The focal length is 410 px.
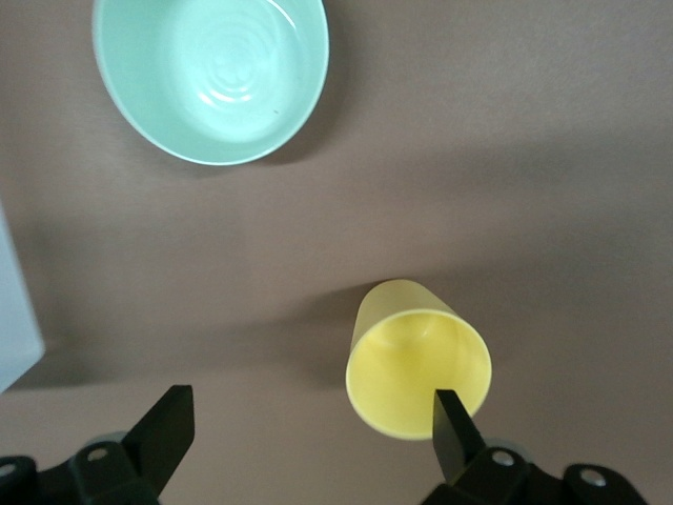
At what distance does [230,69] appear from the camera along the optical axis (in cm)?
25.0

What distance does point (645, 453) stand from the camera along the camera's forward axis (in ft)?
1.046

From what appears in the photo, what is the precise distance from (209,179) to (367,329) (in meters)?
0.146

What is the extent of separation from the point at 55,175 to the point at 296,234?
0.540 feet

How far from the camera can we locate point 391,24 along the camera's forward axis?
24.4 cm

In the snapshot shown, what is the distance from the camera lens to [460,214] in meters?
0.273

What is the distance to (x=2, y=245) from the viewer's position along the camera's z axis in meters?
0.280

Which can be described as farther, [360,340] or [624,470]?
[624,470]

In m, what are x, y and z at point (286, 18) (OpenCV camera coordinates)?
(-0.032, -0.142, 0.241)

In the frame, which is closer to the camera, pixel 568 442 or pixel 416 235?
pixel 416 235

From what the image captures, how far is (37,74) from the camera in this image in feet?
0.831

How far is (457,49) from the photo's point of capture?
247 mm

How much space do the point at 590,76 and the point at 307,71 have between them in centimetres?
17.5

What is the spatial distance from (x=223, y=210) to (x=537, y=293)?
22.6 centimetres

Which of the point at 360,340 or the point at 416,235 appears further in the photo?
the point at 416,235

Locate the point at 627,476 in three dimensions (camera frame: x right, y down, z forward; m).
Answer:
(0.230, 0.175, 0.324)

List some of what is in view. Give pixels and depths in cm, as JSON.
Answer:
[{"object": "cup", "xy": [417, 371], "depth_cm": 26.5}, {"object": "bowl", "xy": [209, 73], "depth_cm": 25.1}]

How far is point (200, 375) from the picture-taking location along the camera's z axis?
0.305 metres
